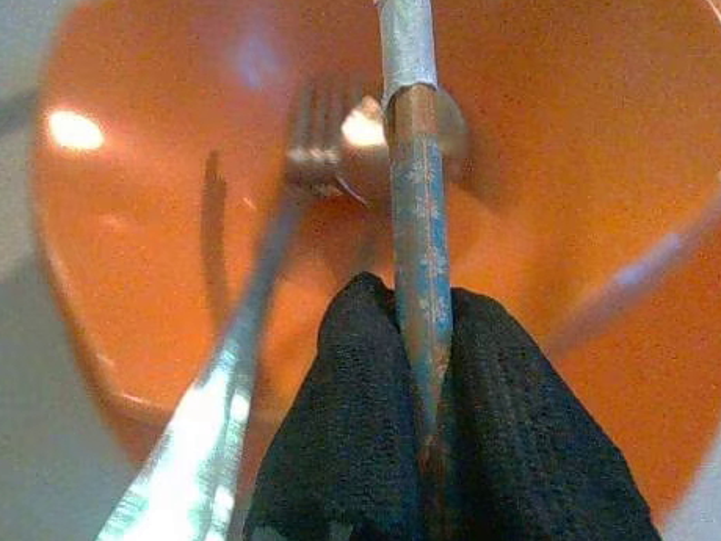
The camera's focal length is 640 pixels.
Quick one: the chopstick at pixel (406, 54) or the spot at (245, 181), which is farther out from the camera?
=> spot at (245, 181)
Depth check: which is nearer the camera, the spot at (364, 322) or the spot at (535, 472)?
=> spot at (535, 472)
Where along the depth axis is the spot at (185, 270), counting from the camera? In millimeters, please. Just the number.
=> 182
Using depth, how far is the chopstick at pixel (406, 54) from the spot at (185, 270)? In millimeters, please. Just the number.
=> 99
